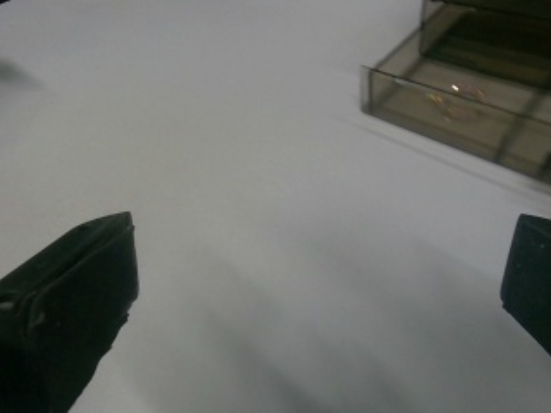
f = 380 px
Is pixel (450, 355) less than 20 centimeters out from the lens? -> yes
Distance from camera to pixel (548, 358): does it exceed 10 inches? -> no
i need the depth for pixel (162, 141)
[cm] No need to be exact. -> around 24 centimeters
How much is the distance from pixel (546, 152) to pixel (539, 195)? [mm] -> around 20 millimeters
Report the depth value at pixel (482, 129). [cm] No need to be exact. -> around 17 centimeters
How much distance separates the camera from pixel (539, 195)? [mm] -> around 167 millimeters
